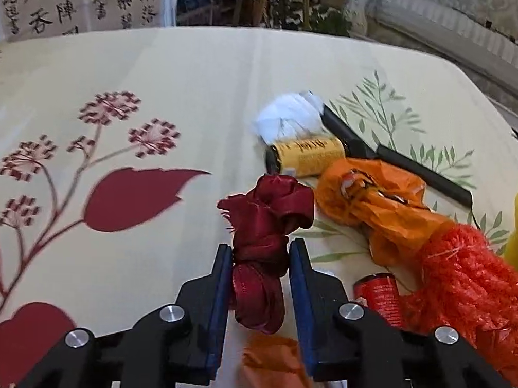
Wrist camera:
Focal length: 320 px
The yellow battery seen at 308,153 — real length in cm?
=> Somewhere around 5.3 cm.
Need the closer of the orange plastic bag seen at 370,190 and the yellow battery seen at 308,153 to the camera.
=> That's the orange plastic bag.
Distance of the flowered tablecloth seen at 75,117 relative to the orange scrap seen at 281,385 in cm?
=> I get 25.5 cm.
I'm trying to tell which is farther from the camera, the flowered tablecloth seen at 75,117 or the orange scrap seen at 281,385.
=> Probably the flowered tablecloth.
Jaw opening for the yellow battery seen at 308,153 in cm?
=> roughly 2.4 cm
